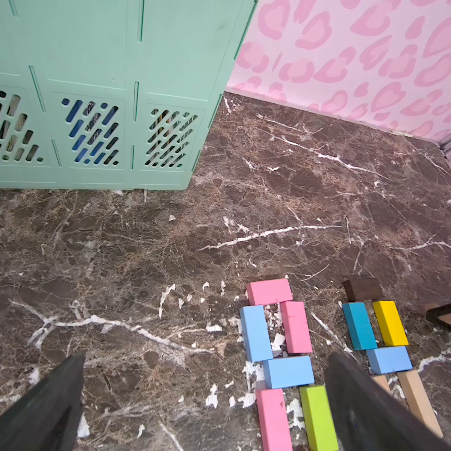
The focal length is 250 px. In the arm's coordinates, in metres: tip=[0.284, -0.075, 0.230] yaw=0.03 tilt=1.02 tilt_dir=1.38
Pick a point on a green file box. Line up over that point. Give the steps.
Green file box: pixel (28, 78)
Where the gripper would land: (140, 374)
Gap right in the picture ≈ -0.130 m
Gap up in the picture ≈ 0.195 m
Picture right, in the arm's axes = (cos(yaw), sin(yaw)) = (cos(0.03), sin(0.03)) = (1.000, 0.030)
Picture up, in the arm's axes = (-sin(yaw), cos(yaw)) = (-0.030, 1.000)
Move = gap right · picture right + gap up · picture up = -0.130 · (1.000, 0.030) + 0.195 · (-0.030, 1.000) = (-0.136, 0.191) m
Goal = tip + move = (0.284, -0.075) + (-0.136, 0.191) = (0.148, 0.116) m
Distance to move = √((-0.136)² + 0.191²) = 0.234 m
Lined up before moving (within 0.02 m)? 0.234 ≥ 0.02, so no
